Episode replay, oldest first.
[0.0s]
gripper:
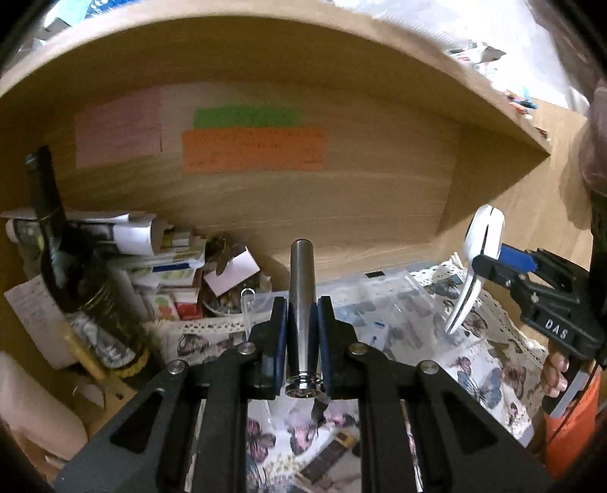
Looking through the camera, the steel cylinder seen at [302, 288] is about 0.12 metres away.
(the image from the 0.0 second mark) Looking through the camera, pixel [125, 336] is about 0.17 metres away.
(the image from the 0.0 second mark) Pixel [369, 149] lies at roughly 0.34 metres from the camera.
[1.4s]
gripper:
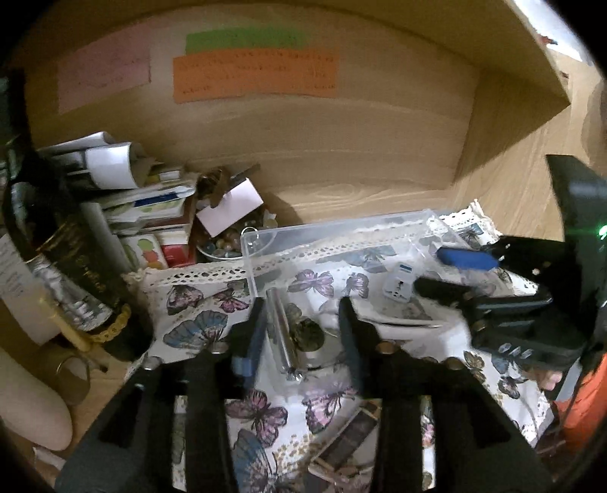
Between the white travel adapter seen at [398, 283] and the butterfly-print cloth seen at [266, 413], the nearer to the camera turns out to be the butterfly-print cloth.
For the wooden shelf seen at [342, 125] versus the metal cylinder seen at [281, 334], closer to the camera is the metal cylinder.
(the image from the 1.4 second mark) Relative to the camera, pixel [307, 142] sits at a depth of 0.30 metres.
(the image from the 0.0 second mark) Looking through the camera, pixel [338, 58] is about 0.12 metres away.
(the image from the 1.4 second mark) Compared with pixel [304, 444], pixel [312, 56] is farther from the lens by 0.08 metres.
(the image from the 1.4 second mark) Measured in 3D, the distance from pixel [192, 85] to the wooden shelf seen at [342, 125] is 0.21 metres.
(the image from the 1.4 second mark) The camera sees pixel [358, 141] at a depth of 0.32 metres.
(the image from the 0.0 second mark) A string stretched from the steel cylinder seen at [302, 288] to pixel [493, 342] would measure 0.42 metres.
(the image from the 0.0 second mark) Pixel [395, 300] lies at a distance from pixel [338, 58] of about 0.38 metres.
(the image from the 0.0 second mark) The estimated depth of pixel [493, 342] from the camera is 0.29 metres.
